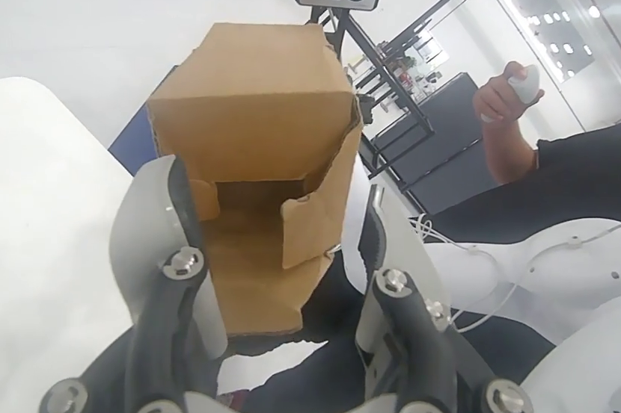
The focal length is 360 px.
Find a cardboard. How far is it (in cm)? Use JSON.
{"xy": [259, 112], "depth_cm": 13.3}
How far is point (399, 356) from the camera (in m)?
0.08
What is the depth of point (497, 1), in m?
5.79
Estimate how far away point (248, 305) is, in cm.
15.1
